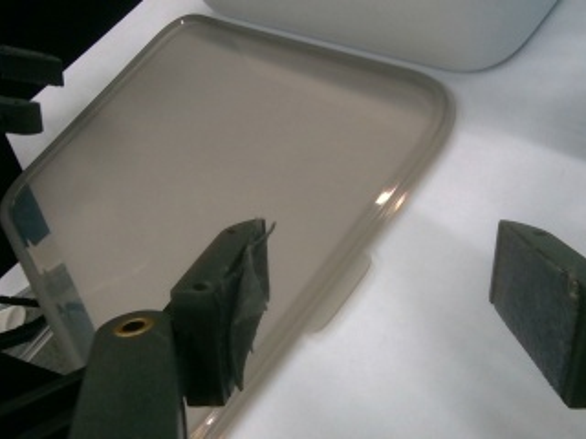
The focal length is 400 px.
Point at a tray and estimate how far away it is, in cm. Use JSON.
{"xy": [231, 138], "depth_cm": 26.0}
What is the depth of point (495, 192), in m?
0.171
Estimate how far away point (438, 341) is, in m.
0.152
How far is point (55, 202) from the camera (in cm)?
30.5
